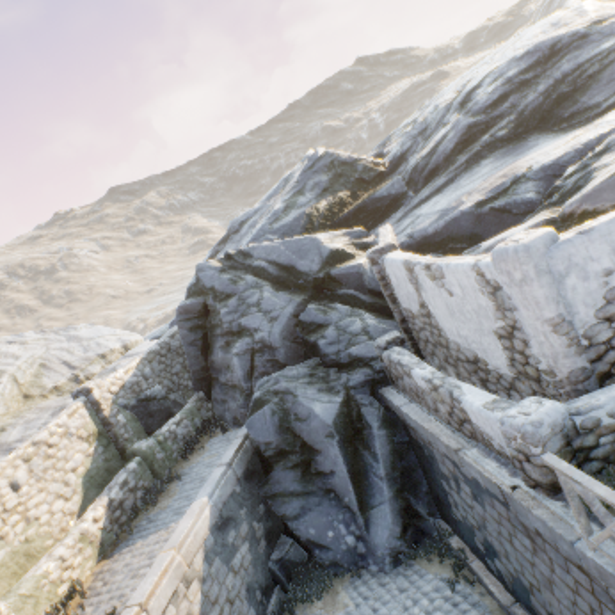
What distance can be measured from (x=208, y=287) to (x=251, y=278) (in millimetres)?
1494

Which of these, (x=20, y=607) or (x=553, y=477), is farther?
(x=20, y=607)

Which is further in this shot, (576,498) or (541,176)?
(541,176)

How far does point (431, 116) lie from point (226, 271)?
12.8 metres

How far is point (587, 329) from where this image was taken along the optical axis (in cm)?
785

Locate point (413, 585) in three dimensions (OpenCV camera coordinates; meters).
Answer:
(2.25, 5.97, 12.24)

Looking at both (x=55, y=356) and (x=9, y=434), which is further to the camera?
(x=55, y=356)

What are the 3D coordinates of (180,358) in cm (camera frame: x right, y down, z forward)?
(-458, 182, 2018)

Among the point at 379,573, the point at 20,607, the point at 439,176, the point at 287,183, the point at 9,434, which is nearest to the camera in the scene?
the point at 20,607

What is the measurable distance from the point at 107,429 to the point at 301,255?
7486 millimetres

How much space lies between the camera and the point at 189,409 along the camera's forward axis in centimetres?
1788

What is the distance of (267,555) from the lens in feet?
46.0

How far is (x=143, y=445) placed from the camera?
49.6 ft

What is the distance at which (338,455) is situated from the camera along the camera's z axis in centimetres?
1376

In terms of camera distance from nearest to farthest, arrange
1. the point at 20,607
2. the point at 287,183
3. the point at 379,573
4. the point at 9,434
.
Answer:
the point at 20,607 < the point at 379,573 < the point at 9,434 < the point at 287,183

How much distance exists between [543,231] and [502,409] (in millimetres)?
2661

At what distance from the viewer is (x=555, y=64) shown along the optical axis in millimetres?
20904

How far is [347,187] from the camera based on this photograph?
77.6 feet

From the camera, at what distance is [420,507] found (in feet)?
44.1

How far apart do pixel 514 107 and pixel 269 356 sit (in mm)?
13133

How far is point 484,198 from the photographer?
16269mm

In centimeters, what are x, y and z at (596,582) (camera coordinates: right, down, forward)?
(358, 342, 719)

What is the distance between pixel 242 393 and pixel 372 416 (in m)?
4.23
